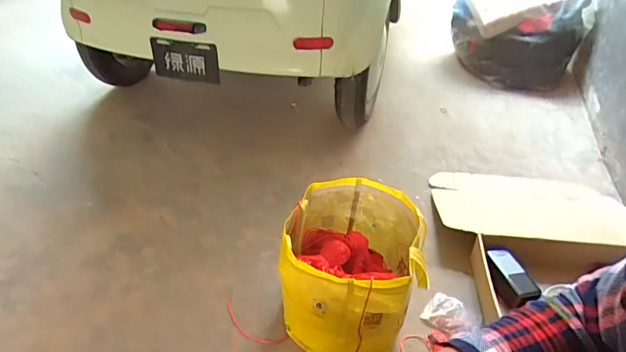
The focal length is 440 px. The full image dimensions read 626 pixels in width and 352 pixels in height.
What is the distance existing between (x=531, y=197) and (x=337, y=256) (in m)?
0.666

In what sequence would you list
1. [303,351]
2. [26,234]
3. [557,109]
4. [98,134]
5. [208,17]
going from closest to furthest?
[303,351], [26,234], [208,17], [98,134], [557,109]

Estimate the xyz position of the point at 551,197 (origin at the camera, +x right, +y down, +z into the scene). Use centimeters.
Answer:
(62.4, 5.8, 117.4)

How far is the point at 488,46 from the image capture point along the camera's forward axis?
1.612 metres

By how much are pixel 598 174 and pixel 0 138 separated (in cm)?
179.1

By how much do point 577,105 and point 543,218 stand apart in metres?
0.569

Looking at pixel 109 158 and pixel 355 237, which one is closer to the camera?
pixel 355 237

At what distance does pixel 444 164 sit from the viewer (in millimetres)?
1251

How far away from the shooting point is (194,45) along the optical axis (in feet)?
3.889

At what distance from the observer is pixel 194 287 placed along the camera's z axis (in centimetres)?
92.0

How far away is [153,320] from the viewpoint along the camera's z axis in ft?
2.793

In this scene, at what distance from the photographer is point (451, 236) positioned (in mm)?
984

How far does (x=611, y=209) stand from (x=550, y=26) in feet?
2.352

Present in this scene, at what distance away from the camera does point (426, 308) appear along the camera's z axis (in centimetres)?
88.9

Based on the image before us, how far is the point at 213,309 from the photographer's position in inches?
34.37

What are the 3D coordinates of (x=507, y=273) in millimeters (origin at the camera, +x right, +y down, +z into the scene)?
(402, 203, 924)

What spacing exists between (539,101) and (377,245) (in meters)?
0.999

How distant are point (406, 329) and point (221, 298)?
37.5 cm

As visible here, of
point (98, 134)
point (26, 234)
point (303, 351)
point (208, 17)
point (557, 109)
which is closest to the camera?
point (303, 351)

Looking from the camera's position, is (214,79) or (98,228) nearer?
(98,228)

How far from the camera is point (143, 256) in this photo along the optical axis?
971mm

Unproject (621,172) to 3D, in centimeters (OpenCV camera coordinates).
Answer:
(81.2, -0.7, 119.2)

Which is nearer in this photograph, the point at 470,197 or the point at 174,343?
the point at 174,343
